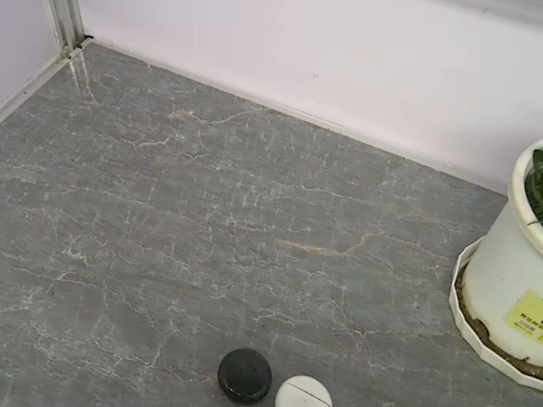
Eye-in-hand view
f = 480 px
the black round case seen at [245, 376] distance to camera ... 42.4 centimetres
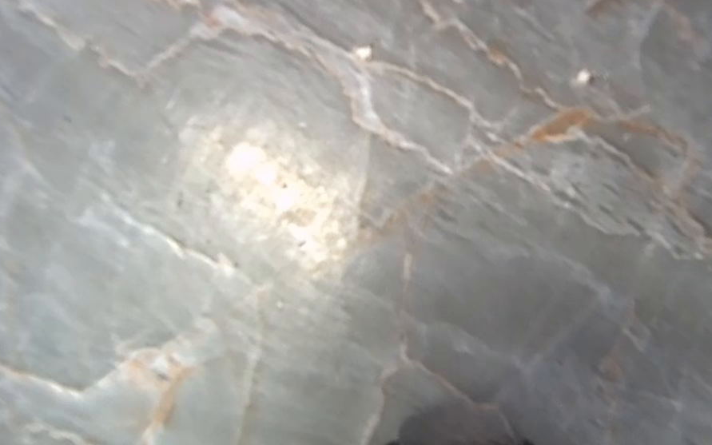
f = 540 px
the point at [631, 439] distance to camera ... 9.0 centimetres
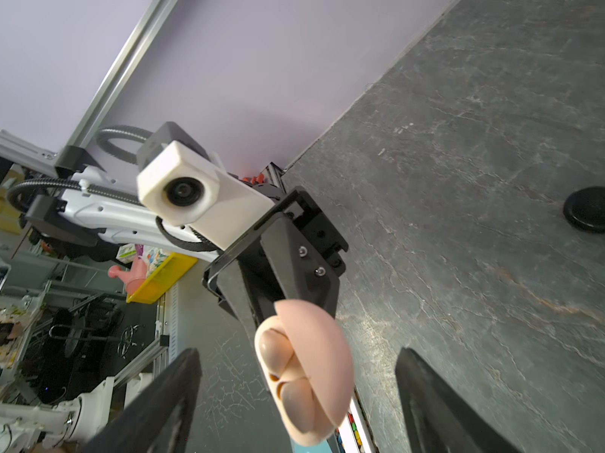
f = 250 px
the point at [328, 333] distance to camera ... 10.0 centimetres
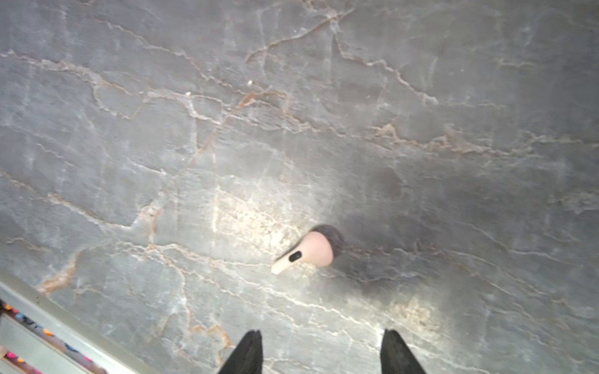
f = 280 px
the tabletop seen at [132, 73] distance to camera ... 15.6 centimetres
